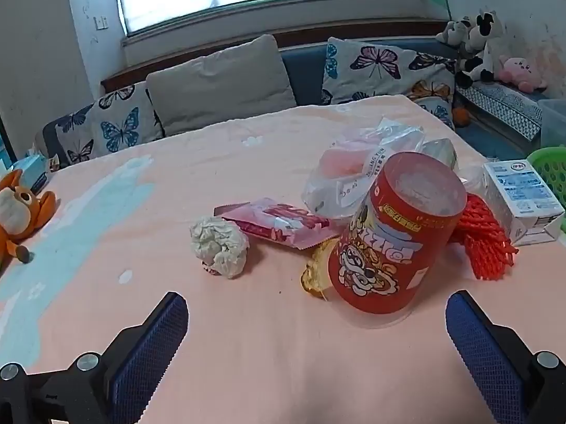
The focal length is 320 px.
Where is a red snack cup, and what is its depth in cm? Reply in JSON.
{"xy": [403, 224], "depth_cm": 17.1}
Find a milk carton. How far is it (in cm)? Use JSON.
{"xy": [525, 206], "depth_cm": 26.5}
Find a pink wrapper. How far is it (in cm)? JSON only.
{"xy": [270, 220], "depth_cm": 30.7}
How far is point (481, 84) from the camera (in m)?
1.20
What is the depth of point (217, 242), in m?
0.29
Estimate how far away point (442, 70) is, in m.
1.26
